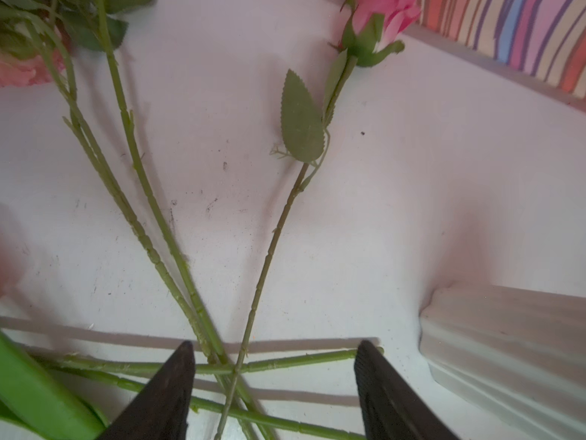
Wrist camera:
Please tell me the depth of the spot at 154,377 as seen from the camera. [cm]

7.4

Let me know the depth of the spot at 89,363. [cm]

14.0

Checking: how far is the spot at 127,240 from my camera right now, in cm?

16.1

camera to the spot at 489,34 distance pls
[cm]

27.5

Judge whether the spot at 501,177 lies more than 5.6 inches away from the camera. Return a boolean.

True

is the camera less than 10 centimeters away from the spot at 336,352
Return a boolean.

False

